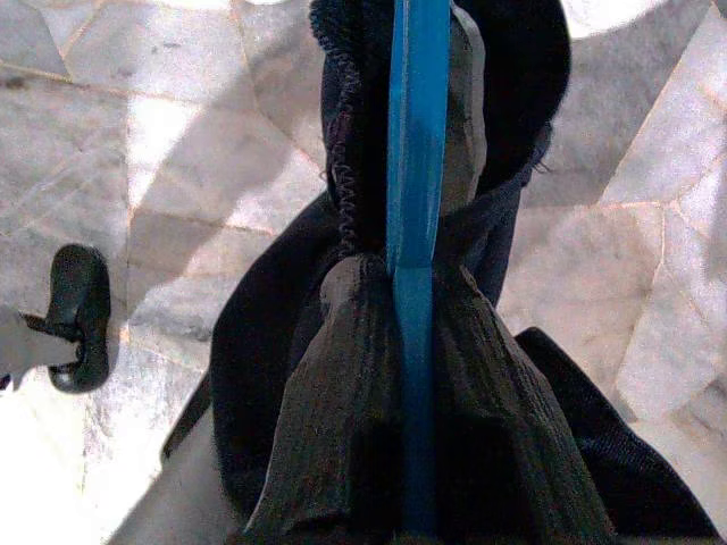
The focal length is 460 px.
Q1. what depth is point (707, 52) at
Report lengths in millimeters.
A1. 671

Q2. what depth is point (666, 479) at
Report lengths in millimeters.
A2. 88

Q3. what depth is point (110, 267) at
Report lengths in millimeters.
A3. 632

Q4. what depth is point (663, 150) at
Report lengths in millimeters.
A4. 675

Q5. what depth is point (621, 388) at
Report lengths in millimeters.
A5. 704

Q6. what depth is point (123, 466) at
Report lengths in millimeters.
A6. 638

